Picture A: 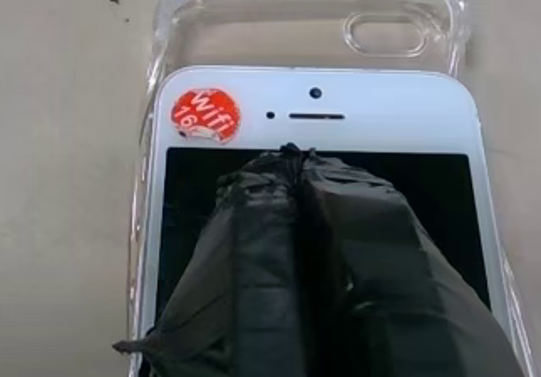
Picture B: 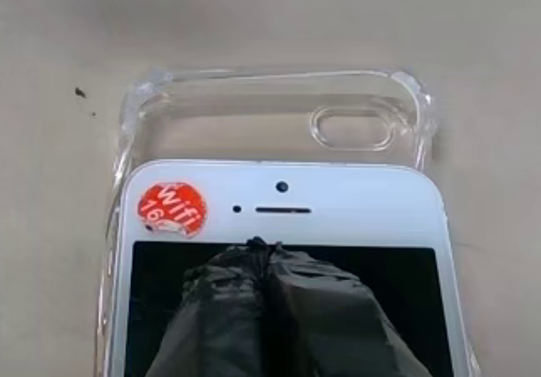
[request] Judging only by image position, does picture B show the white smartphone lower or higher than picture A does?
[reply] Lower
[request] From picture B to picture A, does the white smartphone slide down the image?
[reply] No
